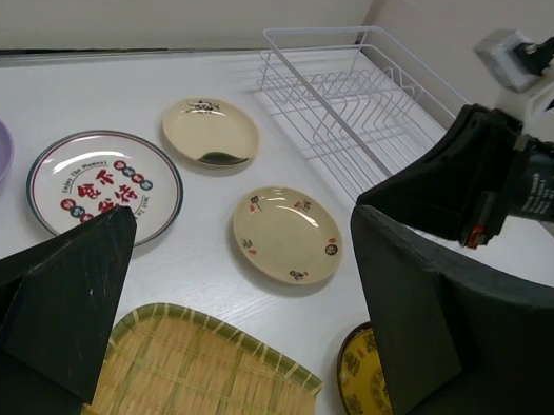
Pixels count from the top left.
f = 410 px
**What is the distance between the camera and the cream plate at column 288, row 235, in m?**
0.552 meters.

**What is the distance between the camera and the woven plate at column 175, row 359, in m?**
0.393 meters.

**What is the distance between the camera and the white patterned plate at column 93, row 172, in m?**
0.527 meters.

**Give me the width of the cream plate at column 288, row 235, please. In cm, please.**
15.0 centimeters.

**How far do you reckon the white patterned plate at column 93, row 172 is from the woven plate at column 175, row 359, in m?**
0.259 meters.

